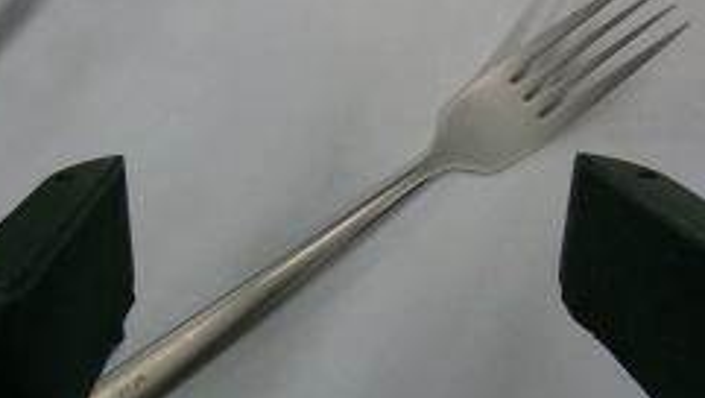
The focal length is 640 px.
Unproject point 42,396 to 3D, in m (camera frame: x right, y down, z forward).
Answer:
(-0.034, 0.022, 0.069)

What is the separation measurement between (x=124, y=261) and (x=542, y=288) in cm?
11.4

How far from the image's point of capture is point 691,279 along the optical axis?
7.8cm

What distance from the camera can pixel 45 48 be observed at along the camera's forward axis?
0.535ft

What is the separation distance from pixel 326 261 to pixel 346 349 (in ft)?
0.073

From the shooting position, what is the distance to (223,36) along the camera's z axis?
0.552 feet

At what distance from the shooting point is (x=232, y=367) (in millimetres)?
159

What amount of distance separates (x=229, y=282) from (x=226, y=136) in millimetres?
38

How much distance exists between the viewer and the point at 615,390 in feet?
0.552

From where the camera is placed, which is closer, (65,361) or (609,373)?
(65,361)

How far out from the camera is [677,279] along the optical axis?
0.264ft

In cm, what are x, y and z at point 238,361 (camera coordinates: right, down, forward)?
(-2.9, 4.0, 15.9)

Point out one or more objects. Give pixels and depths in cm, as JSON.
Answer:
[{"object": "fork", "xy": [498, 112], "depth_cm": 17.2}]

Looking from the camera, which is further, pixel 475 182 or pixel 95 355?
pixel 475 182

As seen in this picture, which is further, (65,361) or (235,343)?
(235,343)

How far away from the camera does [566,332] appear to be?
169 mm

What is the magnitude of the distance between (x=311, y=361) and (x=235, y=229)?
0.125 ft

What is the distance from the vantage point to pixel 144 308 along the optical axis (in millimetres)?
159
